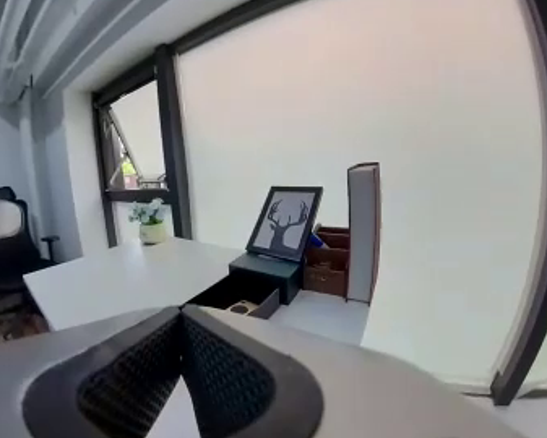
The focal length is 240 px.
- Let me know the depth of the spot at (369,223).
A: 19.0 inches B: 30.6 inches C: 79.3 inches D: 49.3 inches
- A
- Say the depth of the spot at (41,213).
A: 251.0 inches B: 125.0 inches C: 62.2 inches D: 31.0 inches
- C
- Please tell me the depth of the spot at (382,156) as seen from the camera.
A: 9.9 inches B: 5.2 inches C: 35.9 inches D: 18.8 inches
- C
